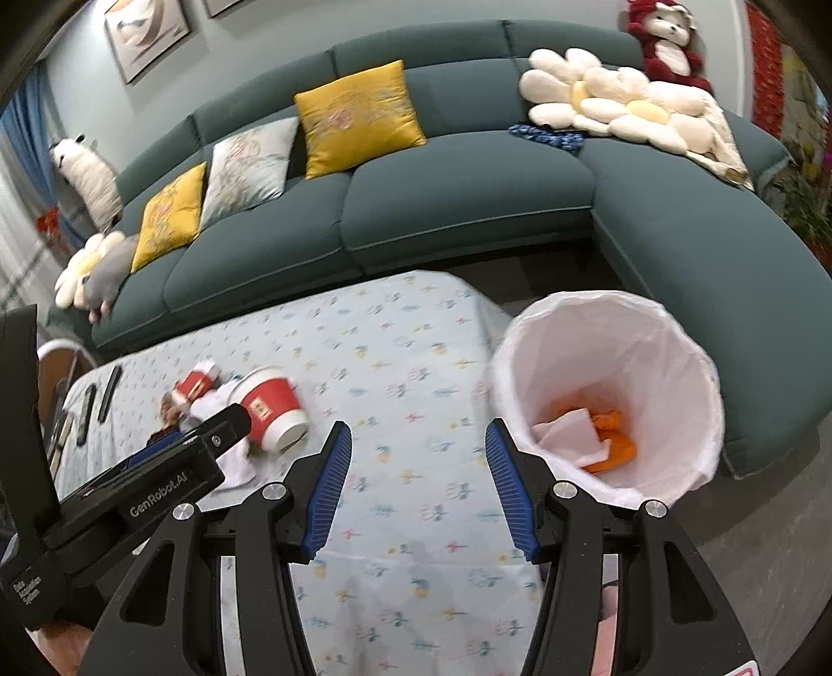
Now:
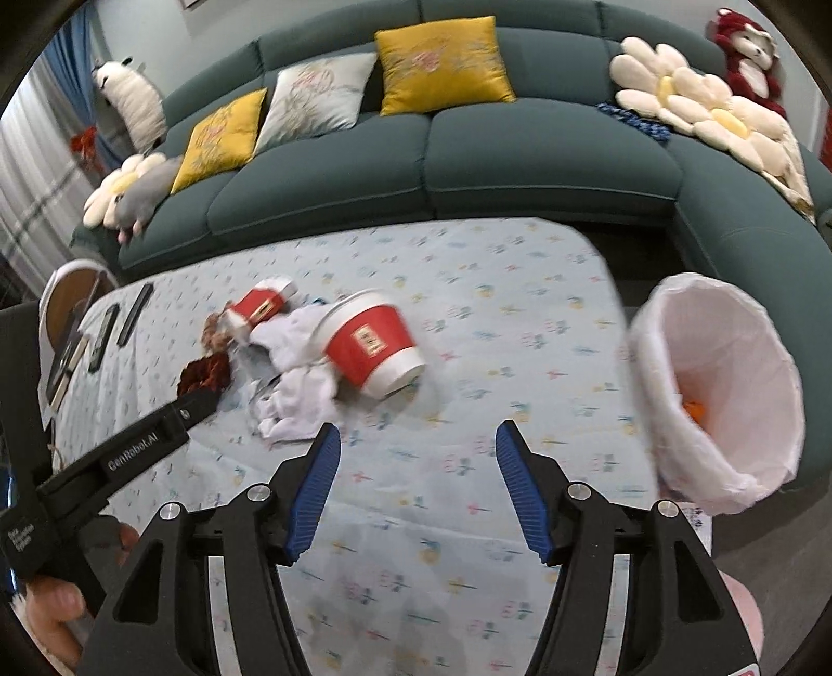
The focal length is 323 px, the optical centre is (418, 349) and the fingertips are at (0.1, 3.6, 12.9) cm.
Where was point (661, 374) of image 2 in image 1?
[505, 405]
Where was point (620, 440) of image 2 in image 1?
[474, 470]
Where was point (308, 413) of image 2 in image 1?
[232, 467]
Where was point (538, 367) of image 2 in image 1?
[400, 413]
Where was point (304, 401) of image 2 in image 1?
[227, 459]
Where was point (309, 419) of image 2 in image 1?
[233, 471]
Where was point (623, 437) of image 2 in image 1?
[476, 467]
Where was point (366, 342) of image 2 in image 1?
[258, 411]
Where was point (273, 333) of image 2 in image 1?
[204, 407]
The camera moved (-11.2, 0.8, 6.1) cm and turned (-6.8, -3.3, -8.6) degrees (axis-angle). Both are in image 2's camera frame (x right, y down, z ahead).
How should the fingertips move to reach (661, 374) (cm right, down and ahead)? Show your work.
Same point in image 1: (505, 405)
Lens distortion: too large to triangulate
Estimated depth ≈ 20.7 cm
Right of the camera ≈ 19.7 cm
Down from the camera ≈ 2.0 cm
From the fingertips = (right, down, depth) − fingertips = (19.7, 2.0, 20.7) − (0.1, 3.6, 12.9) = (19.6, -1.6, 7.8) cm
Between the fingers? no
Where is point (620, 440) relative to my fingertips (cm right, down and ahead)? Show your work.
Same point in image 1: (474, 470)
Lens distortion: too large to triangulate
Estimated depth ≈ 22.0 cm
Right of the camera ≈ 16.6 cm
Down from the camera ≈ 7.5 cm
From the fingertips = (right, down, depth) − fingertips = (16.6, 7.5, 22.0) − (0.1, 3.6, 12.9) = (16.5, 3.9, 9.1) cm
Between the fingers? no
